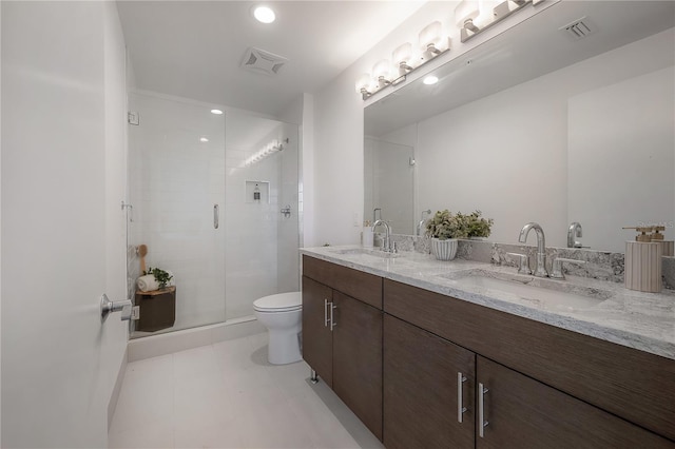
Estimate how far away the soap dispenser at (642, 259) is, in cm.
91.9
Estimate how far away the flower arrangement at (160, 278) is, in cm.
262.9
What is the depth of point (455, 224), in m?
1.527
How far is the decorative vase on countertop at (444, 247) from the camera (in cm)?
153.8
